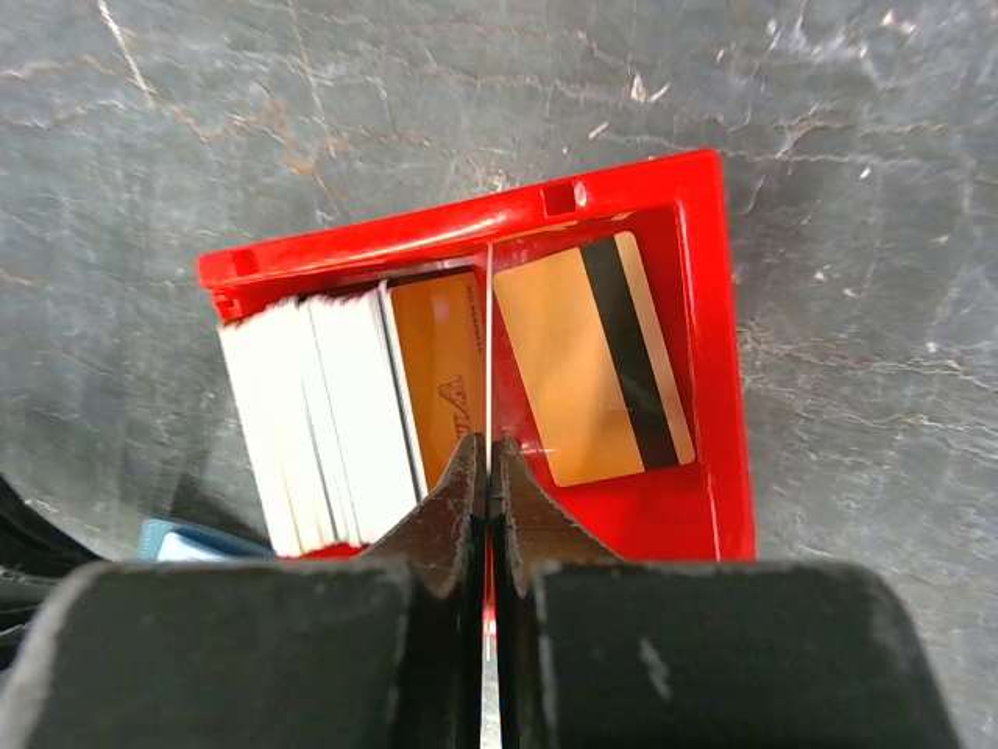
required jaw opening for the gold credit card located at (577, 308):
1.8 inches
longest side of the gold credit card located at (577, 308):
3.0 inches
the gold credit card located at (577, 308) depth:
7.7 inches
